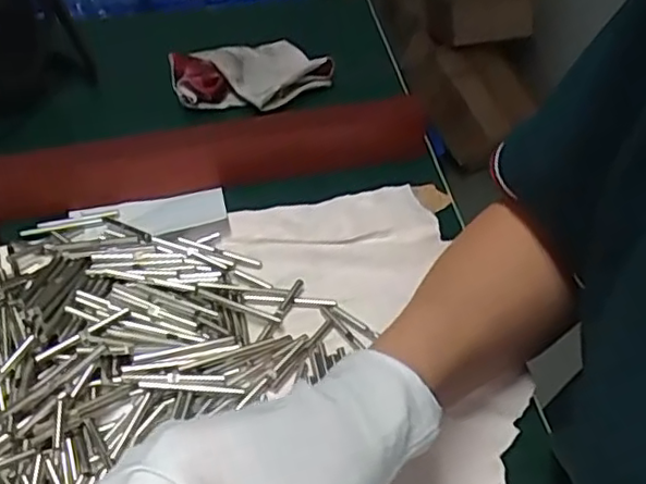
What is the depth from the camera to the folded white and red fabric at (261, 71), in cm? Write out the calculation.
Edge pixels: (172, 88), (334, 68)
True span across the view: about 13.2 cm
Apparent span = sqrt((334 - 172)^2 + (88 - 68)^2) = 163 px
Focal length: about 680 px
Distance = focal length * true span / apparent span = 680 * 13.2 / 163 = 55.1 cm
